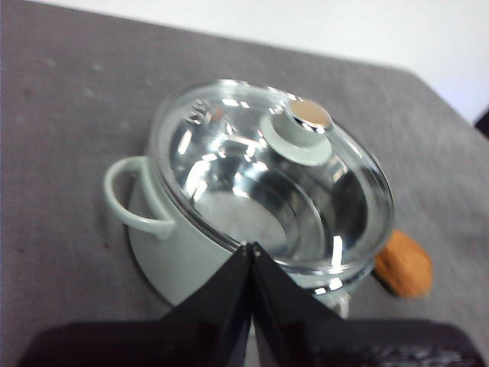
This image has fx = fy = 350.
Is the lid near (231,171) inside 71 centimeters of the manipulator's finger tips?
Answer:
Yes
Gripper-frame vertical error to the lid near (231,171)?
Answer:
Down: 6.7 centimeters
